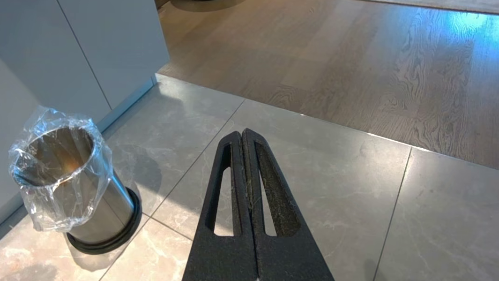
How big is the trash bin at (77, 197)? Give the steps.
Actual size ≈ 39.0 cm
Edge pixels: (33, 120), (108, 251)
Apparent size = √((108 - 33)² + (251 - 120)²) = 151 px
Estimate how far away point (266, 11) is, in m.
1.591
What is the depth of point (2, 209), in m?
0.867
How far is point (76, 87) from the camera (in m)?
0.911
